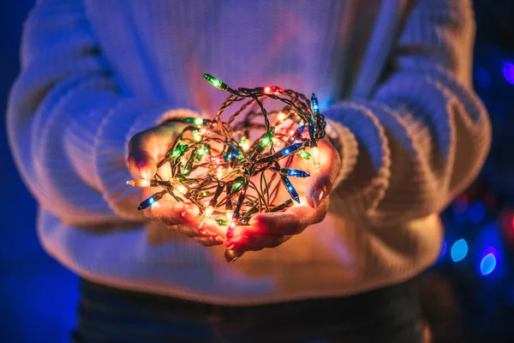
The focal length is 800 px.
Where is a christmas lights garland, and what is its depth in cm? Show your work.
Location: (240, 159)
Endpoints: (139, 207), (319, 110)
Size in pixels = √((319 - 139)² + (207 - 110)²) = 204 px
Real size ≈ 19.5 cm
Distance = focal length × real size / size in pixels = 800 × 19.5 / 204 = 76.5 cm
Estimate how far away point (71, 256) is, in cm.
92.6
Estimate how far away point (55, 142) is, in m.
0.893
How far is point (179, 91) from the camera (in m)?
0.920
